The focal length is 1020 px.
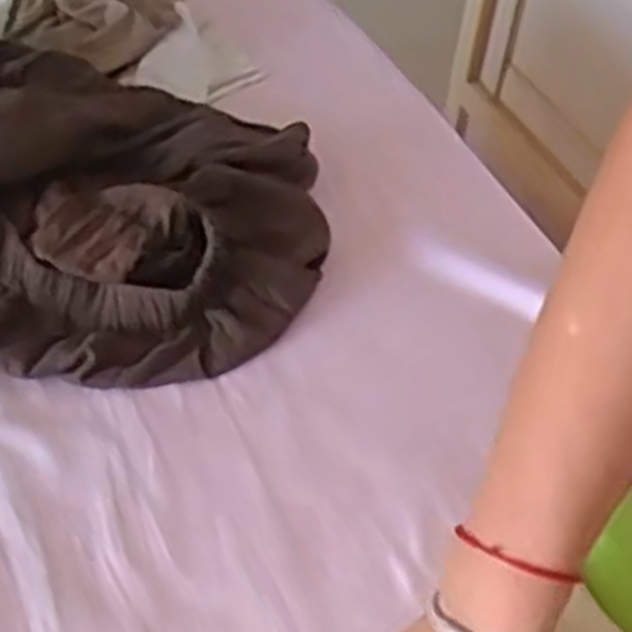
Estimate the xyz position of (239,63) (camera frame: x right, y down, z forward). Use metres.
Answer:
(-0.065, -0.211, 0.879)

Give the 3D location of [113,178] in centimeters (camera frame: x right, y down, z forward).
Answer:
(-14.2, -9.6, 72.1)

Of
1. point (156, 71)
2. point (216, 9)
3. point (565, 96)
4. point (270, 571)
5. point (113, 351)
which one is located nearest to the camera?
point (270, 571)

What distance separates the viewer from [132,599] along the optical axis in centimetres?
52.5

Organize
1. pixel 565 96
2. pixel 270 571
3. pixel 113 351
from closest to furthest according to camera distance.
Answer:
pixel 270 571 < pixel 113 351 < pixel 565 96

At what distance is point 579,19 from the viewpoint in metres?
1.410

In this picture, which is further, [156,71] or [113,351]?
[156,71]

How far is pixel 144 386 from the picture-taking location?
62.0 centimetres

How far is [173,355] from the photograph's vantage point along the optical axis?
2.073ft

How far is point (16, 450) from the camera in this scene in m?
0.579

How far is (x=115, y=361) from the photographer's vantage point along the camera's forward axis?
0.617 metres

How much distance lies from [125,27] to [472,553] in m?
0.590

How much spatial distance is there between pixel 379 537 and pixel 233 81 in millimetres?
444

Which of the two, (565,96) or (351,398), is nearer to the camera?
(351,398)

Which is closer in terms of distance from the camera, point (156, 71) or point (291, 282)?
point (291, 282)

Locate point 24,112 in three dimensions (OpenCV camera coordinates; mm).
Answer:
(-199, -138, 703)

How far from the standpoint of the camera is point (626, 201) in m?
0.352

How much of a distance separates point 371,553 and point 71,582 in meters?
0.165

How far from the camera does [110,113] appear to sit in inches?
29.49

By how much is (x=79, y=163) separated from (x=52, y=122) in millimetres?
34

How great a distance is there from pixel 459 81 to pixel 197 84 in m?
0.781

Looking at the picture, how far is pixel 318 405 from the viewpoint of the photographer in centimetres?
63.1

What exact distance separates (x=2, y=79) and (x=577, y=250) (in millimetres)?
524
